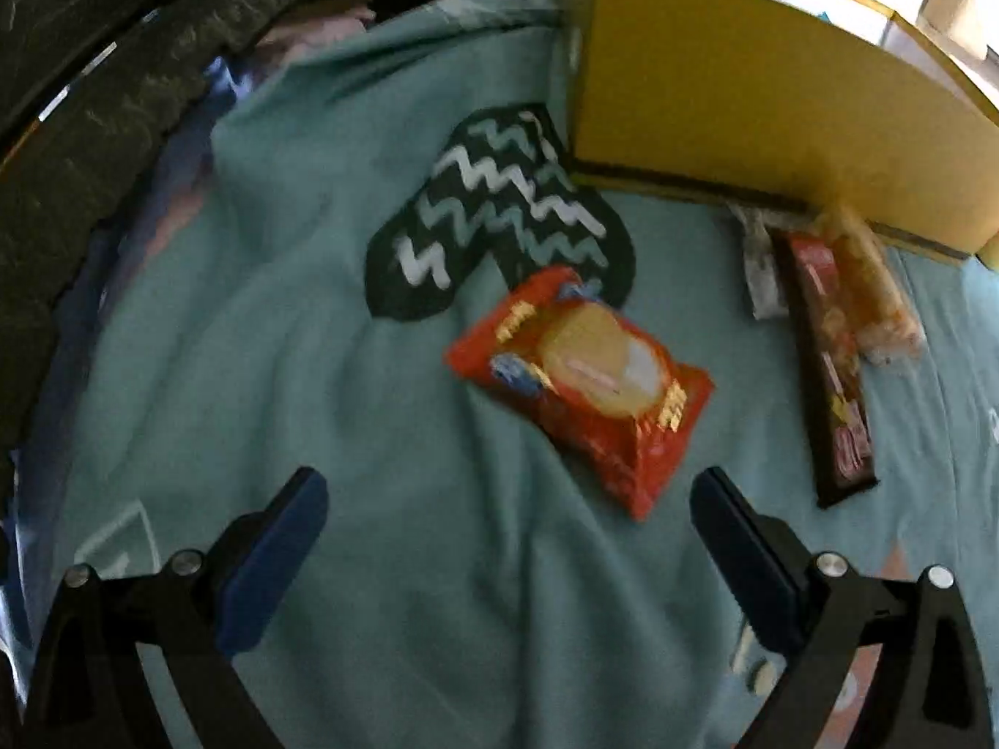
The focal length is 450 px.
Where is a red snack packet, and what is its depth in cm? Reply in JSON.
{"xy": [599, 383], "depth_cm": 14.6}
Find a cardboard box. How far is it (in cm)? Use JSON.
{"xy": [725, 69], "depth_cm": 14.5}
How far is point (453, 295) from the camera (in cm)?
18.3
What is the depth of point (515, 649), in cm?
12.3
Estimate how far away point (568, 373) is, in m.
0.147
